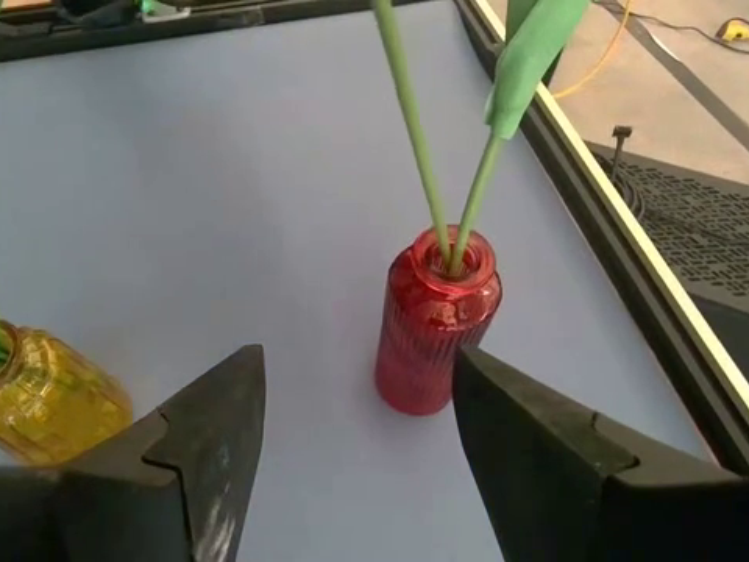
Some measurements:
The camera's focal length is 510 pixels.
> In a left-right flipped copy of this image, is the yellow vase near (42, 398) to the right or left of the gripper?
right
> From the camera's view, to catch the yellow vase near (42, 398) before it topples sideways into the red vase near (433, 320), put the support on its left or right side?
right
